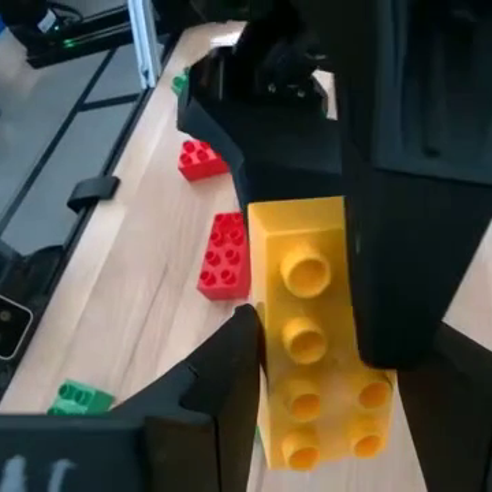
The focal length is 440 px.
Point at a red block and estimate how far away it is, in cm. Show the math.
Position in the image: (226, 272)
Opposite edges: (223, 213), (223, 298)
Span in pixels = 298 - 213 = 85 px
Real span ~ 6.3 cm
Distance = focal length * real span / span in pixels = 440 * 6.3 / 85 = 32.6 cm
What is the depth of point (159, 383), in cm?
6.8
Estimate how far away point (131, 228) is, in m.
0.393
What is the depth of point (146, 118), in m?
0.484
